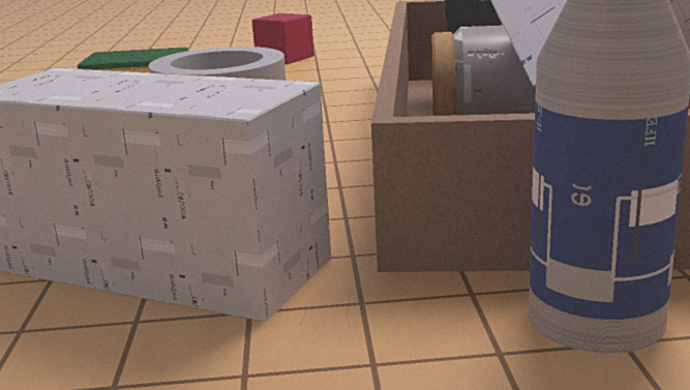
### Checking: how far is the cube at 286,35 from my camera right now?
33.5 inches

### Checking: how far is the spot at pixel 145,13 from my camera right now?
50.9 inches

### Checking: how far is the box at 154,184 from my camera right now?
13.8 inches

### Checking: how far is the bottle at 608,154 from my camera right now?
11.3 inches

